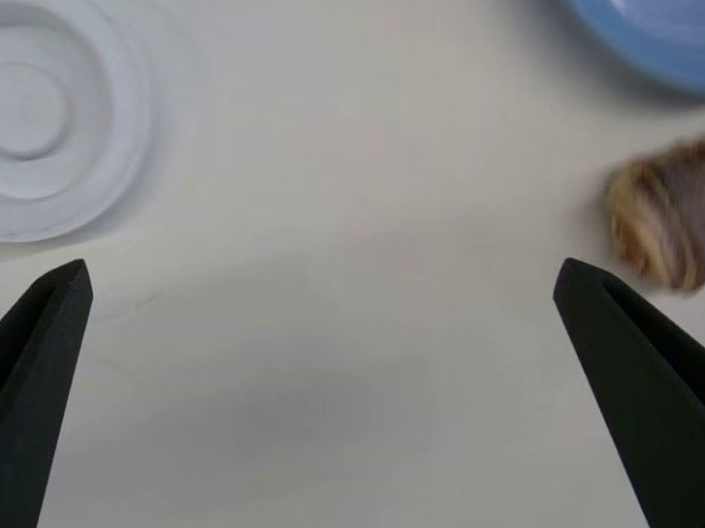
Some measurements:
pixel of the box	Not visible.
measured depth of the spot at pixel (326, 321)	29.9 cm.
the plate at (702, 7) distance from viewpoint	32.6 cm.
